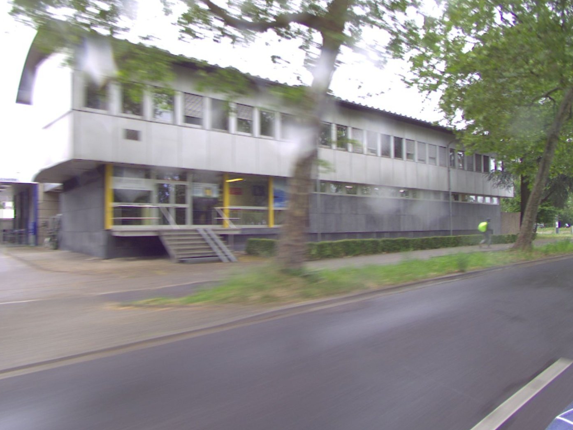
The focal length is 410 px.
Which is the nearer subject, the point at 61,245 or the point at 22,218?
the point at 61,245

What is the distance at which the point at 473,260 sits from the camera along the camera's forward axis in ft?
45.4

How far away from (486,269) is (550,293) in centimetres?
365

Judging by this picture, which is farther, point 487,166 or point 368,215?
point 487,166

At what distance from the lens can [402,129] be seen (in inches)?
1179

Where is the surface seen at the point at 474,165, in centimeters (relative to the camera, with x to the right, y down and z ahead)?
(1593, -412, 3701)

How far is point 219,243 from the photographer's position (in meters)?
17.4

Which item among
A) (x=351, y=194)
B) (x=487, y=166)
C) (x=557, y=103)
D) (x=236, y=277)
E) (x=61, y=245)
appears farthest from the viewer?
(x=487, y=166)

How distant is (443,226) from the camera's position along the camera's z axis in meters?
34.2

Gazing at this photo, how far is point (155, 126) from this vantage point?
17472 mm

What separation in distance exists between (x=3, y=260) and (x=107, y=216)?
558cm

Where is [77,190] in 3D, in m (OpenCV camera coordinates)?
(-10.77, -1.23, 19.96)

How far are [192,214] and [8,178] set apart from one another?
16.1 m

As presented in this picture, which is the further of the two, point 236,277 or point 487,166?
point 487,166

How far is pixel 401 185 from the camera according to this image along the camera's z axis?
99.3 ft

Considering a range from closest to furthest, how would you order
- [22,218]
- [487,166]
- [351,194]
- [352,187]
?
[351,194] < [352,187] < [22,218] < [487,166]

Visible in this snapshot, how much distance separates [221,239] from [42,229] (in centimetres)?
1790

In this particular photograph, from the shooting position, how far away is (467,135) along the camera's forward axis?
19021mm

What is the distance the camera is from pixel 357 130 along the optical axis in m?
26.7

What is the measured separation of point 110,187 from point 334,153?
13621mm

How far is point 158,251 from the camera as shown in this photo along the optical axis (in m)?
17.9

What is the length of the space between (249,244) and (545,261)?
1141 cm

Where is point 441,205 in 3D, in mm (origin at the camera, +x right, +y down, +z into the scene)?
(12199, -727, 34062)
